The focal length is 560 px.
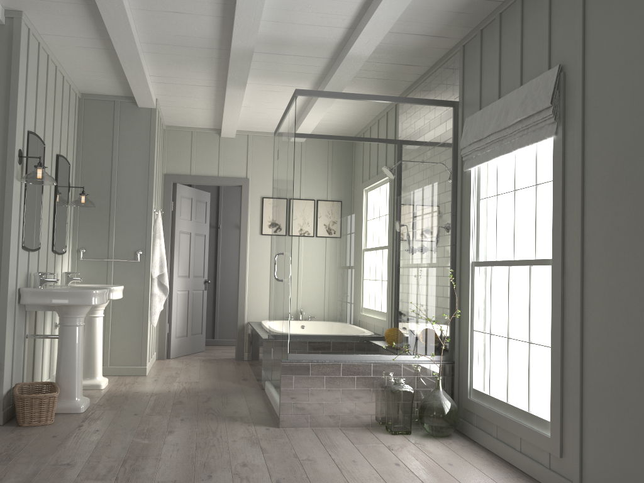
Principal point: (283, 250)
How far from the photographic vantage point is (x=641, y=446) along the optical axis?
2.27 meters

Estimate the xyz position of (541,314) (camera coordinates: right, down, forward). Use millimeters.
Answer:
(1393, 345, 3001)

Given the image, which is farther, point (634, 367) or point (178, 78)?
point (178, 78)

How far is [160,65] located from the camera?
4703 mm

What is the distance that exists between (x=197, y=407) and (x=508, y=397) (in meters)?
2.26

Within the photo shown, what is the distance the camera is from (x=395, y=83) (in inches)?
195

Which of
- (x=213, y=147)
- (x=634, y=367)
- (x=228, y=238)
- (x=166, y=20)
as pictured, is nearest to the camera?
(x=634, y=367)

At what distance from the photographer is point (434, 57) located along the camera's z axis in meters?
4.35

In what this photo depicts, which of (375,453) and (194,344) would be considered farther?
(194,344)

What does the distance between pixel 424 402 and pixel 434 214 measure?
1.33m

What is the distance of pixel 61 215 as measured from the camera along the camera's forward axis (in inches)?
195

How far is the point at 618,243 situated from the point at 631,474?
0.97 meters

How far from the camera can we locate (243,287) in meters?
6.68

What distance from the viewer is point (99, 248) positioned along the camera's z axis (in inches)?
217

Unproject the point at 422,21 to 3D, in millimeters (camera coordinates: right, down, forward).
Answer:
(939, -1543, 3743)

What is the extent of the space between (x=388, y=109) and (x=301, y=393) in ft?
6.94

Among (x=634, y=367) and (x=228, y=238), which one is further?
(x=228, y=238)

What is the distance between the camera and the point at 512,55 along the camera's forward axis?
3.35 m

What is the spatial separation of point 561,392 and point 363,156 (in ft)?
6.59

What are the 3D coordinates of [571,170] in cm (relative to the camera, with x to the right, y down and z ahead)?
(144, -40, 277)

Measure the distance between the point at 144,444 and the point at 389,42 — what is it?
3239mm

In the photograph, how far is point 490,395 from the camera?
349cm

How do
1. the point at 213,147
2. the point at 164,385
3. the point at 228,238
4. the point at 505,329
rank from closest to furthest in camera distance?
1. the point at 505,329
2. the point at 164,385
3. the point at 213,147
4. the point at 228,238
